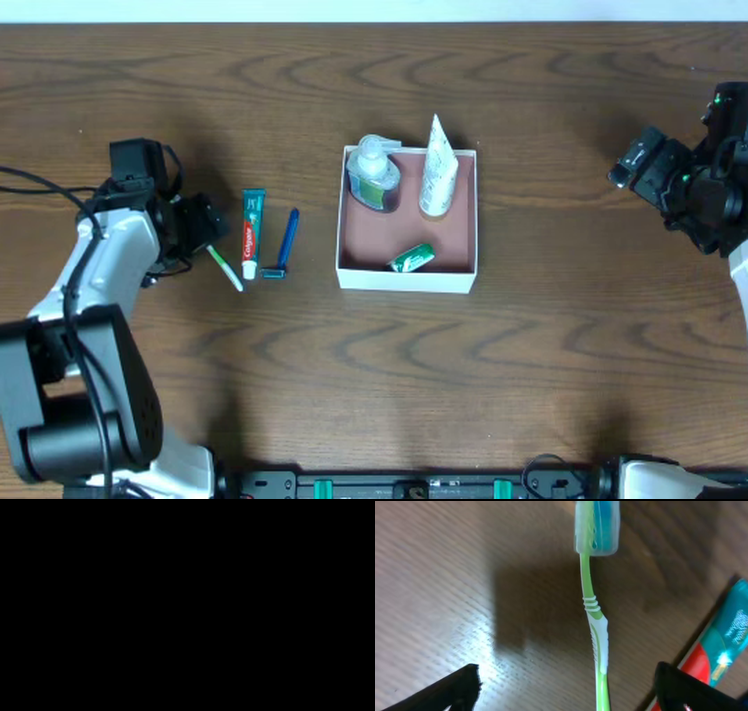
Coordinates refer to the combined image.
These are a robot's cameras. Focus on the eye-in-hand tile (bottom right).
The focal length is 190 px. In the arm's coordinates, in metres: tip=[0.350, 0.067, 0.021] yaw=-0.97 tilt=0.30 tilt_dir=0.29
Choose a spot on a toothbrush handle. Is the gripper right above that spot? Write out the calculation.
Toothbrush handle: at (596, 635)
Where the gripper would land: (557, 648)
Error right in the image: about 0.024 m
Error up in the image: about 0.012 m
Image right, in the arm's axes = (cos(yaw), sin(yaw)) = (cos(-0.97), sin(-0.97)) = (0.565, -0.825)
Image up, in the arm's axes = (-sin(yaw), cos(yaw)) = (0.825, 0.565)
Move = error right * image right + error up * image up = 0.024 * (0.565, -0.825) + 0.012 * (0.825, 0.565) = (0.023, -0.013) m
Target = tip + move = (0.350, 0.067) + (0.023, -0.013) = (0.373, 0.054) m
Length of the move = sqrt(0.023^2 + (-0.013)^2) = 0.026 m
Lined up (within 0.02 m)? 0.026 >= 0.02, so no
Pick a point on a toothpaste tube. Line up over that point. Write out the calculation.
Toothpaste tube: at (718, 653)
Where the gripper would land: (557, 648)
Error right in the image: about 0.102 m
Error up in the image: about 0.000 m
Image right, in the arm's axes = (cos(yaw), sin(yaw)) = (cos(-0.97), sin(-0.97)) = (0.565, -0.825)
Image up, in the arm's axes = (-sin(yaw), cos(yaw)) = (0.825, 0.565)
Move = error right * image right + error up * image up = 0.102 * (0.565, -0.825) + 0.000 * (0.825, 0.565) = (0.058, -0.084) m
Target = tip + move = (0.350, 0.067) + (0.058, -0.084) = (0.408, -0.017) m
Length of the move = sqrt(0.058^2 + (-0.084)^2) = 0.102 m
Lined up already (within 0.02 m)? 0.102 >= 0.02, so no
